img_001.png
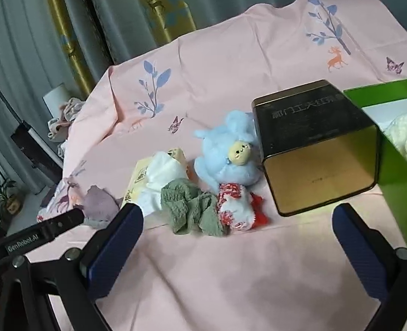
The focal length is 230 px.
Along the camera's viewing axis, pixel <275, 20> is 54.9cm out.
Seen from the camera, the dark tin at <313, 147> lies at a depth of 19.1cm.
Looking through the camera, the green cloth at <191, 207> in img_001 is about 27.1cm away.
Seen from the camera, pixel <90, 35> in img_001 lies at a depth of 101.1cm.
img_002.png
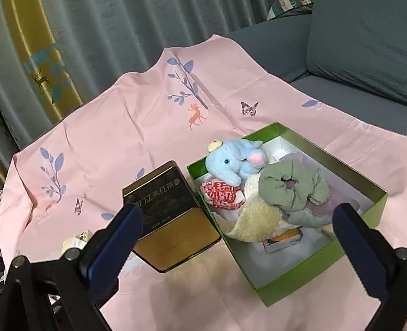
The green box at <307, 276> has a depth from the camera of 23.3cm.
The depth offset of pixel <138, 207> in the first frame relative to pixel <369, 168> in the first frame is -8.4cm.
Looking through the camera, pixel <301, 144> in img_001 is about 19.4cm away.
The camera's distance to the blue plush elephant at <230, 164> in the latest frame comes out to 37.5cm.
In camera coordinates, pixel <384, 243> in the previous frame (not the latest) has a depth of 6.4cm.
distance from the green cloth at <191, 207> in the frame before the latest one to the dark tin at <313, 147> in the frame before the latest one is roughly 15.5cm
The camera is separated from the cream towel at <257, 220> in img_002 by 29.3cm.
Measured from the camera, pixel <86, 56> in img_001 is 102.6cm away.
